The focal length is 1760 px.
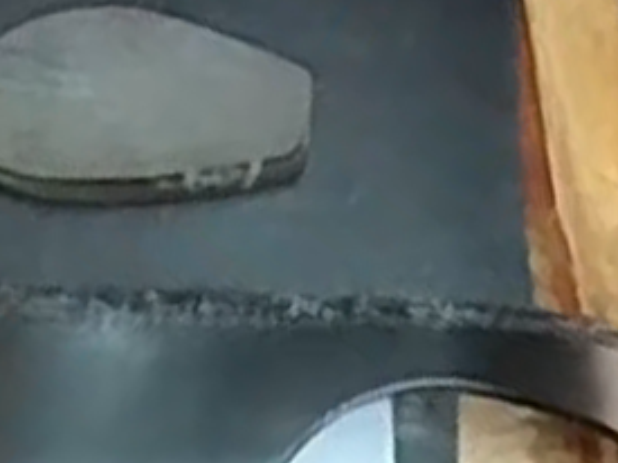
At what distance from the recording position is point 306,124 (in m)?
0.602

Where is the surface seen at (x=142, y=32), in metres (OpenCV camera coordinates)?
(-0.058, -0.070, 0.616)

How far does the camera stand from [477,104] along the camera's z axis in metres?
0.624

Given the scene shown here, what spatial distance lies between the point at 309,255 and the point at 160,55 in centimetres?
8.6

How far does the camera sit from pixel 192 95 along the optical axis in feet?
1.973

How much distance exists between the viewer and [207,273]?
1.986 ft

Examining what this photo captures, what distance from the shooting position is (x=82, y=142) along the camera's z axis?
59.8 centimetres

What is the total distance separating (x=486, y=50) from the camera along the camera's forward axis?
2.079ft

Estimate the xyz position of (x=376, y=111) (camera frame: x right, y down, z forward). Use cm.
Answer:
(2.4, -4.3, 62.8)

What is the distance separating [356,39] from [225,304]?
0.143m

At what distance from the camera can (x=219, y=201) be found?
0.615 meters

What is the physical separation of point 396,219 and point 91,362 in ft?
0.423

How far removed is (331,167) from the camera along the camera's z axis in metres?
0.620

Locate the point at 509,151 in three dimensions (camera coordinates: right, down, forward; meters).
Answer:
(0.070, -0.028, 0.613)

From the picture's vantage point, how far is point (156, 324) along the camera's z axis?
0.540m

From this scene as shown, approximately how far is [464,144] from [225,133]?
8.6cm

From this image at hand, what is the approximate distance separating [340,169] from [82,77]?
9.5cm
